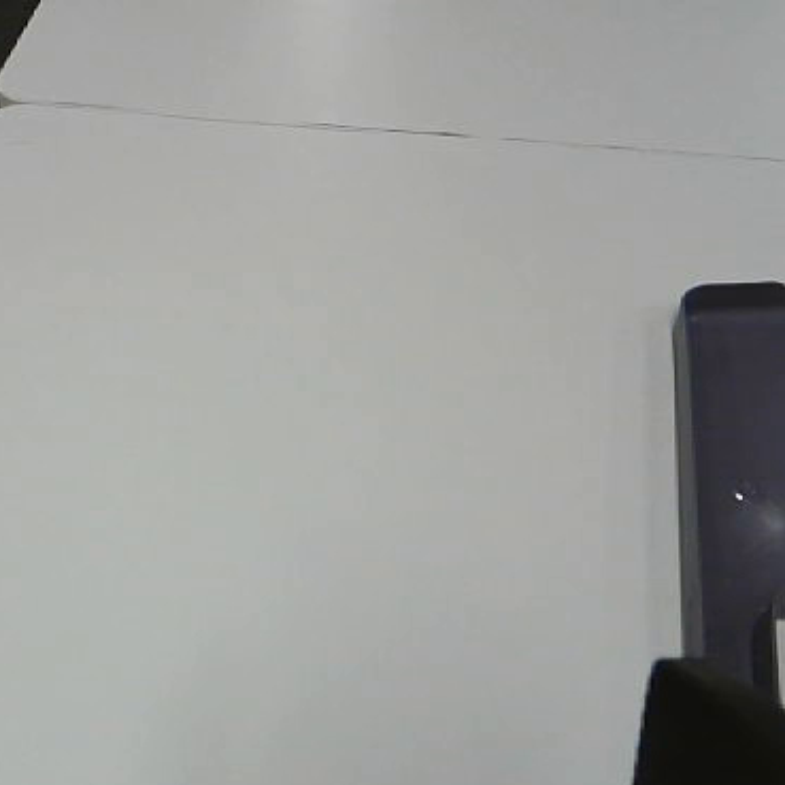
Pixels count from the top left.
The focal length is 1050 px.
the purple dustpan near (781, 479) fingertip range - 0.44 m
